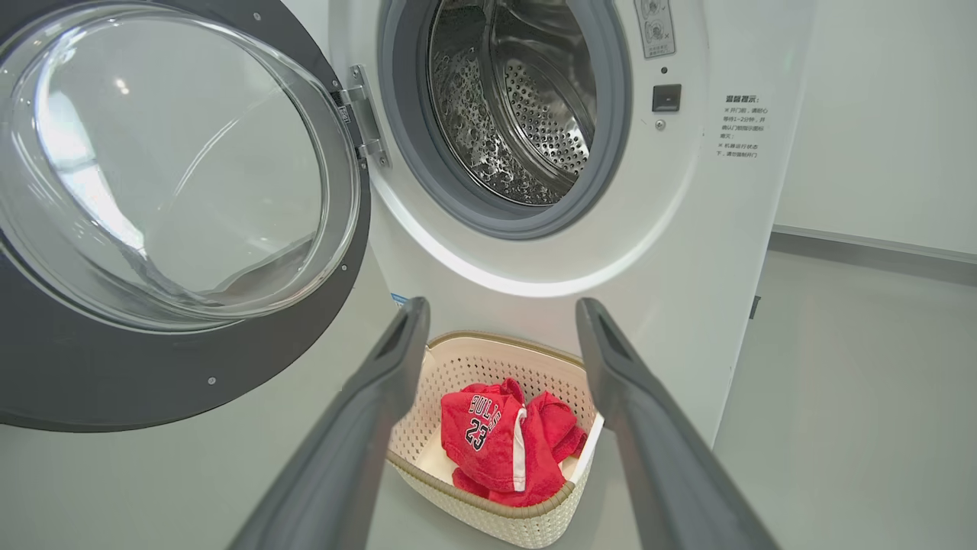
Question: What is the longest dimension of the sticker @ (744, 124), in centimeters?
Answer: 4.4 cm

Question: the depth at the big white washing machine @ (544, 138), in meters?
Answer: 0.721 m

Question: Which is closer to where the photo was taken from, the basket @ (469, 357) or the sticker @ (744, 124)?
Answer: the sticker

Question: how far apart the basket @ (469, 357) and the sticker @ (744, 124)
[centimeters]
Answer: 44.7 cm

